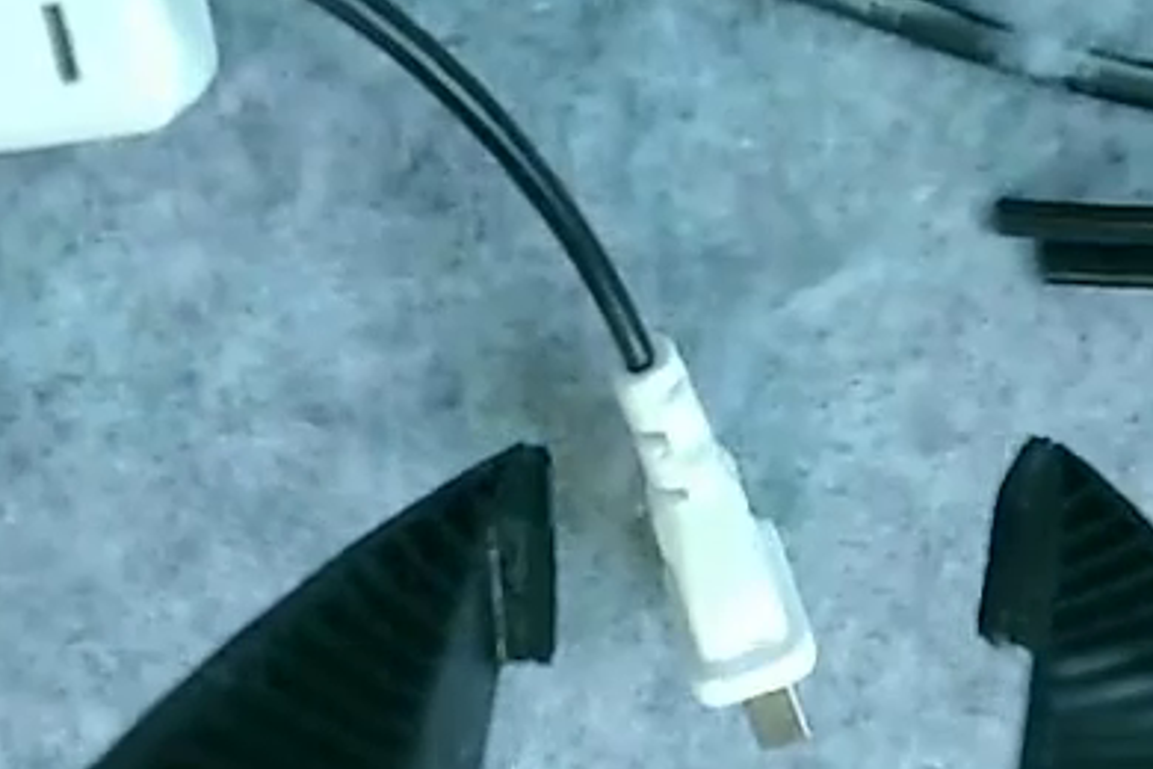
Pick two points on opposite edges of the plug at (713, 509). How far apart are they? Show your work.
Physical size: about 4.0 cm
Endpoints: (670, 341), (762, 696)
Size in pixels = sqrt((762 - 670)^2 + (696 - 341)^2) = 367 px
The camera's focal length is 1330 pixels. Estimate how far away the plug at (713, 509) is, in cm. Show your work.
Distance = focal length * physical size / size in pixels = 1330 * 4.0 / 367 = 14.5 cm
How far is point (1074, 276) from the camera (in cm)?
15.8
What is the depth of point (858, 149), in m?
0.15
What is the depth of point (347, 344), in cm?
14.9
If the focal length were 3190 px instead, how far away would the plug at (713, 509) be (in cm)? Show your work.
Distance = focal length * physical size / size in pixels = 3190 * 4.0 / 367 = 34.8 cm
